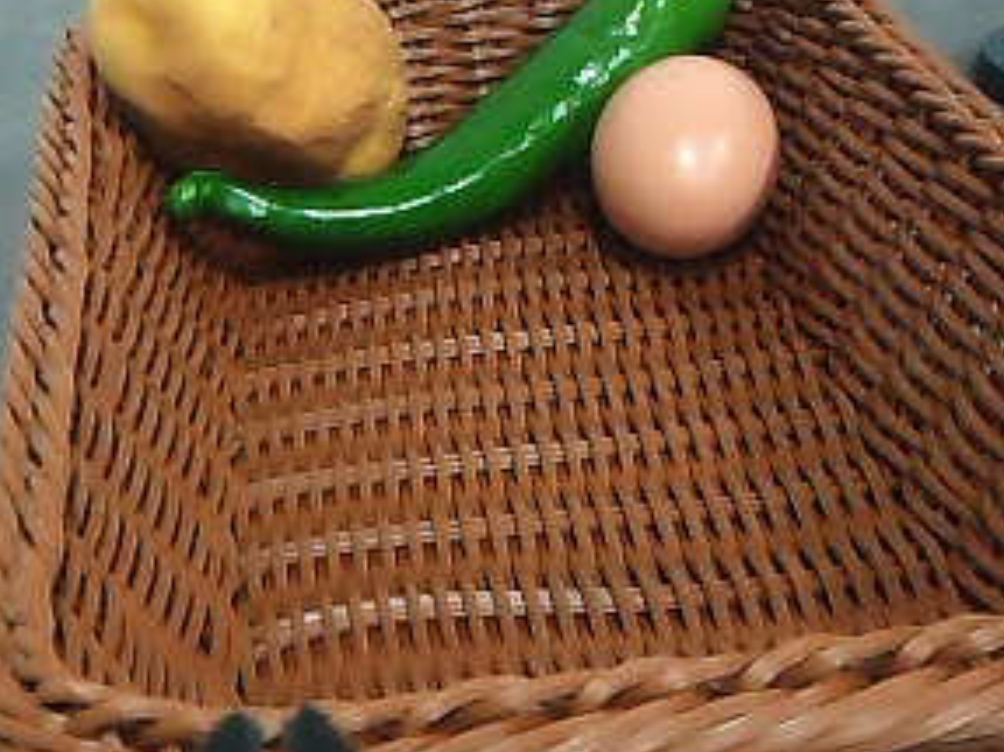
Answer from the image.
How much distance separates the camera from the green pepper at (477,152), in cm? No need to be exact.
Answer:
I'd estimate 39 cm.
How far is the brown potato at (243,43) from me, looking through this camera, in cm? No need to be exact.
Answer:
Around 36 cm.
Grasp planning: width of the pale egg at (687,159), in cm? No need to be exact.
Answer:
About 4 cm, judging by the image.
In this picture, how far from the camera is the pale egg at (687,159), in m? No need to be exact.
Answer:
Estimated at 0.36 m.
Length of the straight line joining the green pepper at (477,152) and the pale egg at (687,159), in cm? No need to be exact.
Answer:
roughly 5 cm
